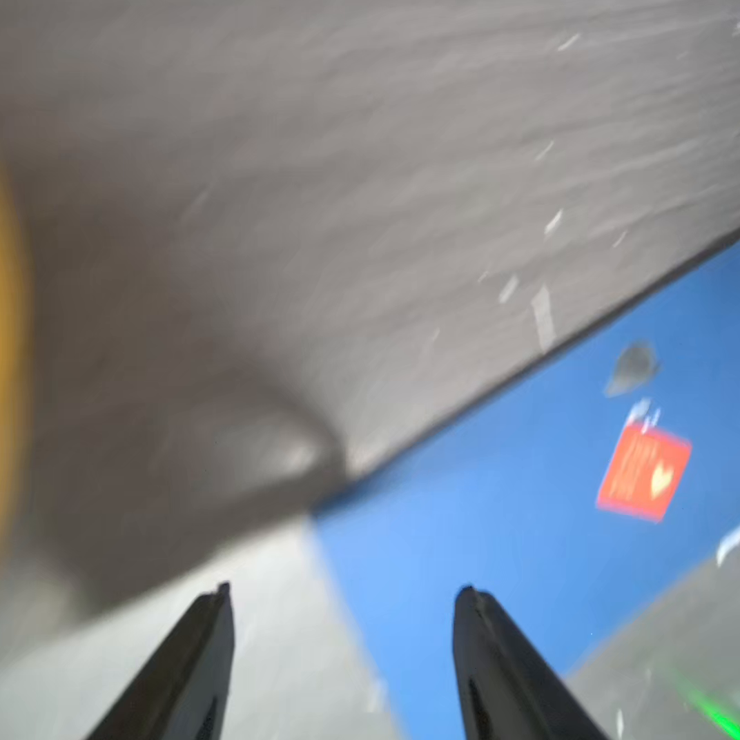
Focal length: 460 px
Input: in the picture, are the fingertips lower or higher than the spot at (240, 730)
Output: Higher
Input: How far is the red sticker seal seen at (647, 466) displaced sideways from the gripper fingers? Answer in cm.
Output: Right: 10.8 centimetres
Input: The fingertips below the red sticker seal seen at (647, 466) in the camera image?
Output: Yes
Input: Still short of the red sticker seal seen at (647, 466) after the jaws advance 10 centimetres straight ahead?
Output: No
